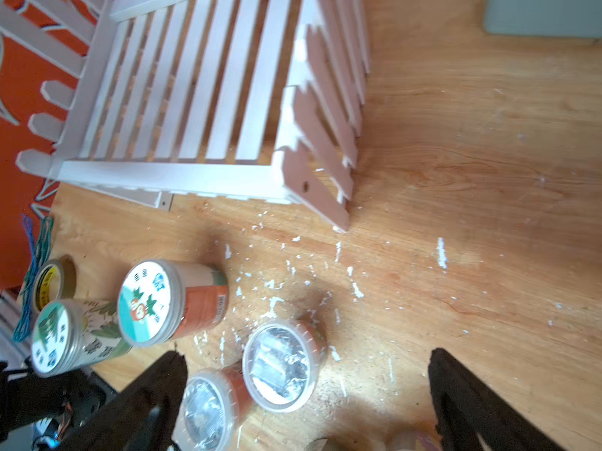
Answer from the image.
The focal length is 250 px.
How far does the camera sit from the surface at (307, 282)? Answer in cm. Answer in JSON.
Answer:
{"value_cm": 29.2}
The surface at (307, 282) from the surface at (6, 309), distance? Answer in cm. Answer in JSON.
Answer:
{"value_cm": 67.8}
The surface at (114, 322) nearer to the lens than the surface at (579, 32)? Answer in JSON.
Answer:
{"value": false}
